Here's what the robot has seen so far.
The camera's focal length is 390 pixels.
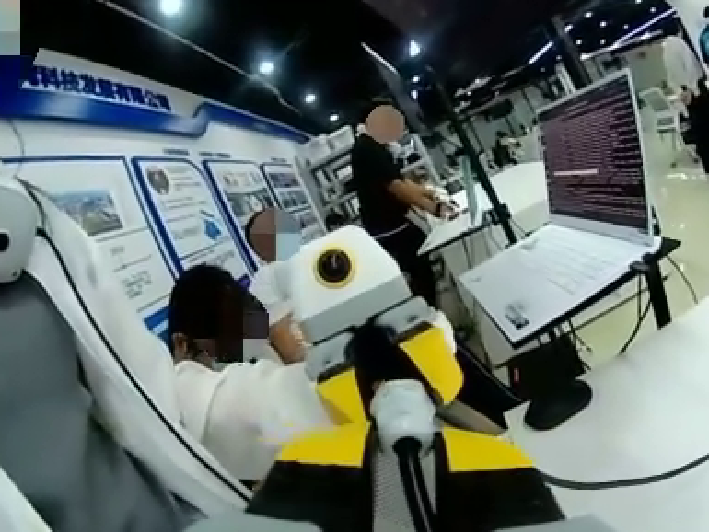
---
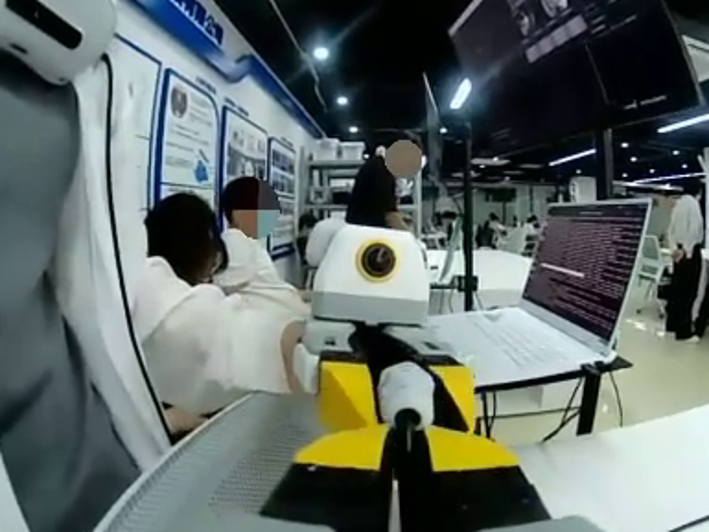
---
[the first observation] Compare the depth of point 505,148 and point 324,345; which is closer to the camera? point 324,345
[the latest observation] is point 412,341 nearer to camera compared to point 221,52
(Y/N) Y
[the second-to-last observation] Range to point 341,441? roughly 0.10 metres
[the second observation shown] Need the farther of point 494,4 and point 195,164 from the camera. point 195,164
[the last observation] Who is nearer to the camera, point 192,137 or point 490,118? point 490,118
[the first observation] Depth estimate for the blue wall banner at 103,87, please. roughly 1.86 metres
